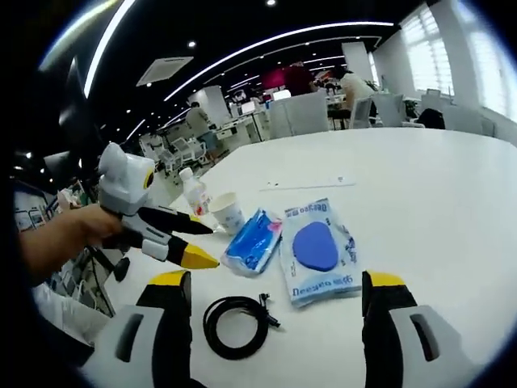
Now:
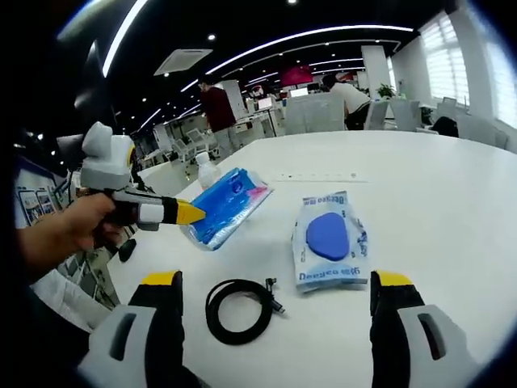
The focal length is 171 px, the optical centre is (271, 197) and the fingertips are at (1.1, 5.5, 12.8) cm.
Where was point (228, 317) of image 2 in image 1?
[226, 333]
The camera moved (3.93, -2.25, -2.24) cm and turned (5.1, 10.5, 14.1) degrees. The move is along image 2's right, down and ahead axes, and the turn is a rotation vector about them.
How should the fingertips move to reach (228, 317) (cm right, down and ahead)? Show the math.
Same point in image 1: (226, 333)
Lens distortion: too large to triangulate
Depth ~ 22.9 cm
Right of the camera ~ -7.3 cm
Down from the camera ~ 20.2 cm
From the fingertips = (right, down, depth) - fingertips = (-7.3, 20.2, 22.9) - (1.1, 5.5, 12.8) = (-8.4, 14.7, 10.1) cm
Is that point where the fingertips would close? no
